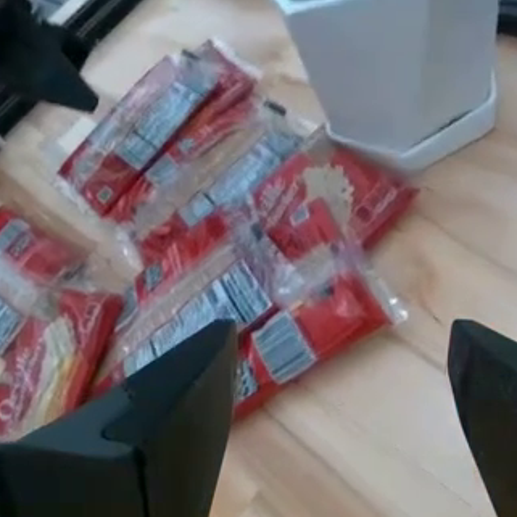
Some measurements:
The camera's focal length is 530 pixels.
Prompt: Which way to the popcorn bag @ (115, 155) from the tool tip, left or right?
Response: left

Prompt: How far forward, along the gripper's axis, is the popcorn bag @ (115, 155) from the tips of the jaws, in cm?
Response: ~37.2 centimetres

